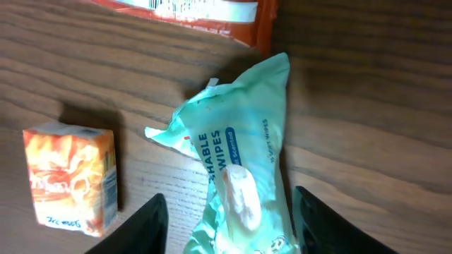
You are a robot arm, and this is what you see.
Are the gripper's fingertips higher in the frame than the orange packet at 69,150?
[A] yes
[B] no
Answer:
[B]
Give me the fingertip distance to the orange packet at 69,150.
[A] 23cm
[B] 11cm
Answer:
[B]
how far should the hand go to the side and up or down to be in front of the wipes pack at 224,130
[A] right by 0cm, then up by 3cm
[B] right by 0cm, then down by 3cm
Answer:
[A]
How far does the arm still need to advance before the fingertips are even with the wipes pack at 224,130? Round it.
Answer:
2cm
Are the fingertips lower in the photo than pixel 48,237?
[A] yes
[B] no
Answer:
[B]
